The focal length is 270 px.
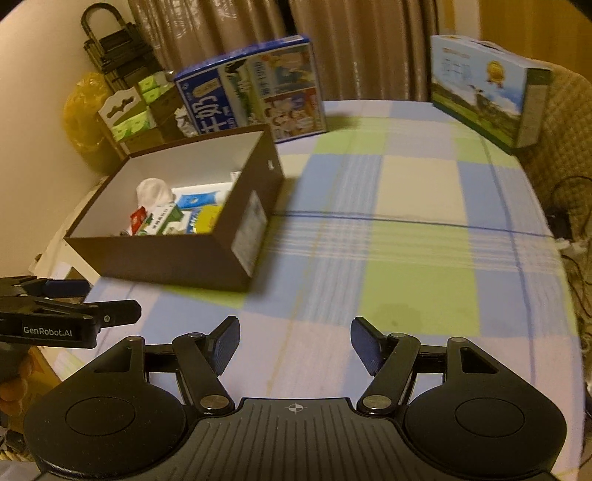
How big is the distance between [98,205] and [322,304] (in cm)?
46.2

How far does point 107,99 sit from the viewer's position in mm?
1129

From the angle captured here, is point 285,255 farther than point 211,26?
No

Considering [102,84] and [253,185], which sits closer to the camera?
[253,185]

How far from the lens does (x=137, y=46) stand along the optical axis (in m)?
1.34

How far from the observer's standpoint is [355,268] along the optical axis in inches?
13.95

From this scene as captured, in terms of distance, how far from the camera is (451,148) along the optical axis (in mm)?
469

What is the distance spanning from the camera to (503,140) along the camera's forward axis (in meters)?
0.42

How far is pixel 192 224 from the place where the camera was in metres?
0.43

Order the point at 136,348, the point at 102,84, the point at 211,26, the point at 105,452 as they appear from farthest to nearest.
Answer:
the point at 211,26 → the point at 102,84 → the point at 136,348 → the point at 105,452

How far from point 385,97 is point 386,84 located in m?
0.09

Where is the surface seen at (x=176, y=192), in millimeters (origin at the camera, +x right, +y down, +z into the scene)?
(-262, -137, 562)

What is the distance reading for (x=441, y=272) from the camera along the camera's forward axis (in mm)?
320

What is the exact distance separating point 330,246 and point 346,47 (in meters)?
1.41

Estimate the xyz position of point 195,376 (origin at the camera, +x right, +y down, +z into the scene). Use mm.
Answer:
(-27, 33, 67)

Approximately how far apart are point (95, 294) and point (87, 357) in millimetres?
133

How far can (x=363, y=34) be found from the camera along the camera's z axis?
3.654ft

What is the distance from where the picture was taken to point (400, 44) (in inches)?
41.61

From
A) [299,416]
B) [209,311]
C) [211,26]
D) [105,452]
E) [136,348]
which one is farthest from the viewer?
[211,26]

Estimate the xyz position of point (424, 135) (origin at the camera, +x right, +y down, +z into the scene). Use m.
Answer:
(0.279, -0.257, 0.512)

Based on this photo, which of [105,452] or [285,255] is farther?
[285,255]

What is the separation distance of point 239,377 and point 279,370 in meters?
0.05

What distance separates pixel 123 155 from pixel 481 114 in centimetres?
165.5
